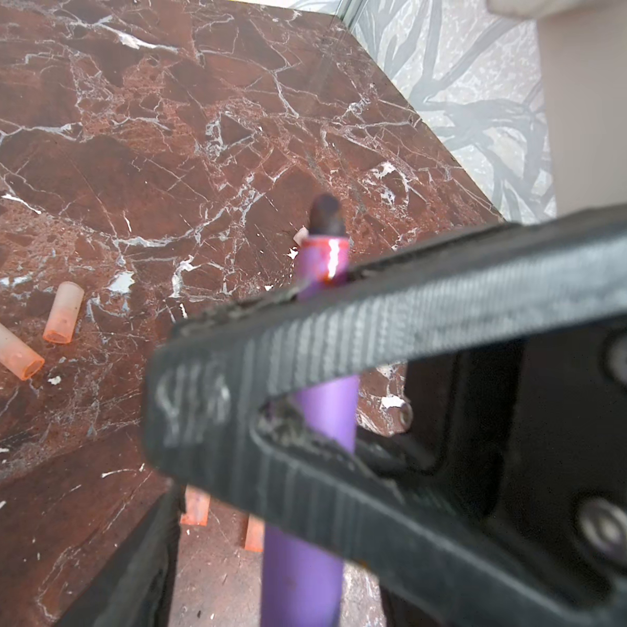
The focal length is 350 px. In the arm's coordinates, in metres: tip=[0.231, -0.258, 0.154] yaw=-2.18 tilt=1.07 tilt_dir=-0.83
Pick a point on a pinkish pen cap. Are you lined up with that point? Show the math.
Pinkish pen cap: at (61, 323)
Spot straight below the gripper: (183, 534)
Error right in the image ≈ -0.092 m
Error up in the image ≈ 0.108 m
Image right, in the arm's axes = (cos(yaw), sin(yaw)) = (cos(-2.18), sin(-2.18)) = (-0.572, -0.820)
Image up, in the arm's axes = (-sin(yaw), cos(yaw)) = (0.820, -0.572)
Move = error right · image right + error up · image up = -0.092 · (-0.572, -0.820) + 0.108 · (0.820, -0.572) = (0.141, 0.014) m
New position = tip + move = (0.231, -0.258) + (0.141, 0.014) = (0.372, -0.244) m
Length of the move = √(0.141² + 0.014²) = 0.142 m
Lined up (within 0.02 m)? 0.142 ≥ 0.02, so no
